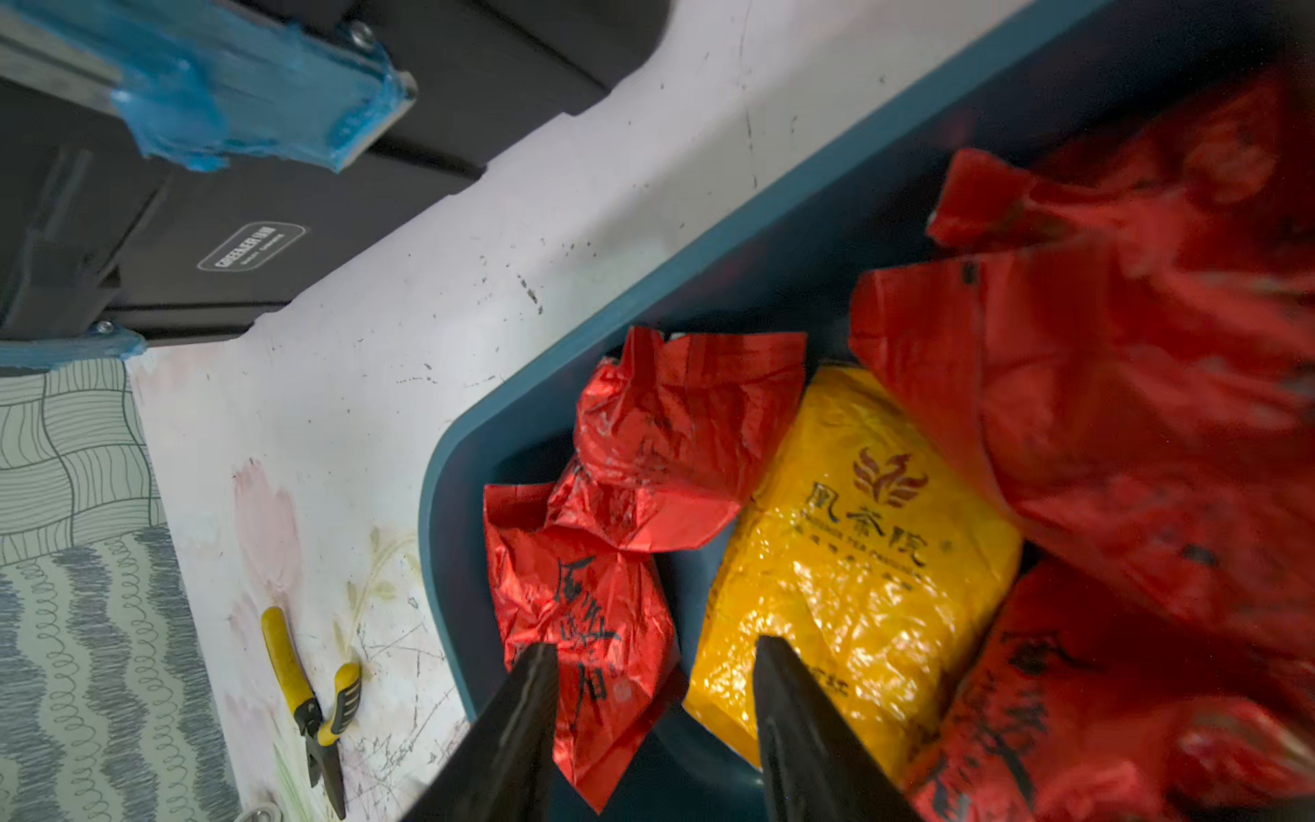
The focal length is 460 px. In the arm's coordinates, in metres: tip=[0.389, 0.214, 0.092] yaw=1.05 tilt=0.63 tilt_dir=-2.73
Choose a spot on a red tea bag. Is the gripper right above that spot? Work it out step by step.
Red tea bag: pixel (577, 594)
Going straight down, the gripper lands at: (729, 577)
Error right in the image: about -0.048 m
Error up in the image: about -0.013 m
Image right, in the arm's axes = (cos(yaw), sin(yaw)) = (cos(1.05), sin(1.05)) = (0.498, 0.867)
Image up, in the arm's axes = (-sin(yaw), cos(yaw)) = (-0.867, 0.498)
Move = error right * image right + error up * image up = -0.048 * (0.498, 0.867) + (-0.013) * (-0.867, 0.498) = (-0.013, -0.048) m
Goal = tip + move = (0.389, 0.214) + (-0.013, -0.048) = (0.376, 0.166) m
Length of the move = sqrt((-0.013)^2 + (-0.048)^2) = 0.050 m
Lined up (within 0.02 m)? 0.050 >= 0.02, so no
